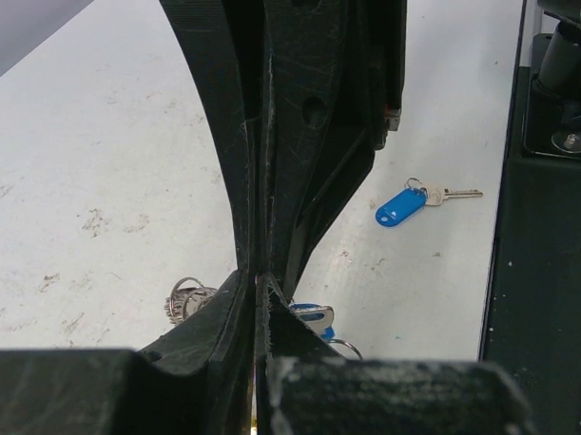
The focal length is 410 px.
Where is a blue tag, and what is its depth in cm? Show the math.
Position in the image: (406, 203)
Opposite edges: (379, 222), (423, 192)
Size in the image = √((423 - 379)² + (222 - 192)²) = 53 px
True size ≈ 4.8 cm
Depth = focal length × true size / size in the image = 410 × 4.8 / 53 = 37.1 cm
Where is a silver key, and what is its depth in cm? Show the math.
Position in the image: (440, 194)
Opposite edges: (427, 195), (482, 195)
Size in the image = 482 - 427 = 55 px
True size ≈ 4.5 cm
Depth = focal length × true size / size in the image = 410 × 4.5 / 55 = 33.5 cm
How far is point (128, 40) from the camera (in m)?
0.629
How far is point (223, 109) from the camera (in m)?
0.136
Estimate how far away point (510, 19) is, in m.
0.498
